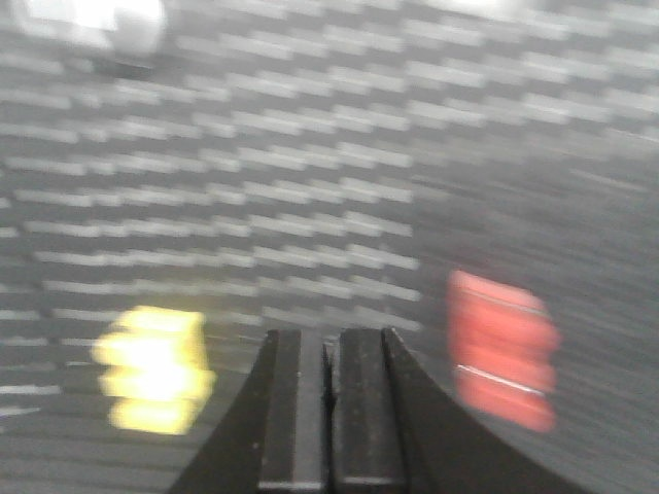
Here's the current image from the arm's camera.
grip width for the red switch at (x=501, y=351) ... 47 mm
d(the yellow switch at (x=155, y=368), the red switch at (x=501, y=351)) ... 158 mm
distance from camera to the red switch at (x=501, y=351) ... 231 mm
